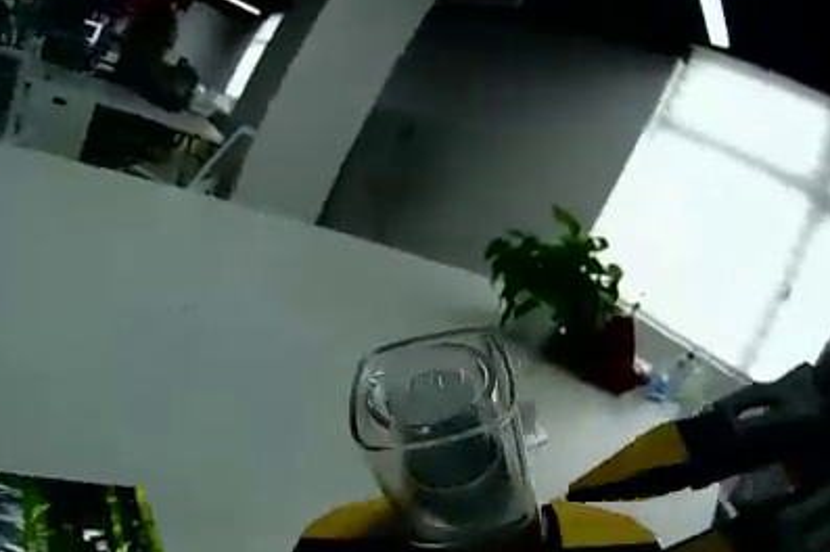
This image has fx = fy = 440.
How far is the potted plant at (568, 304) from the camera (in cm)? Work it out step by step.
Real size ~ 30.1 cm
Opposite edges: (502, 322), (617, 292)
Apparent size = sqrt((617 - 502)**2 + (322 - 292)**2) = 119 px
Depth = focal length * real size / apparent size = 440 * 30.1 / 119 = 111.3 cm
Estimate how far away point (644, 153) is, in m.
2.428
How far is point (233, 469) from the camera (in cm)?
29.0
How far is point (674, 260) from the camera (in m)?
2.307
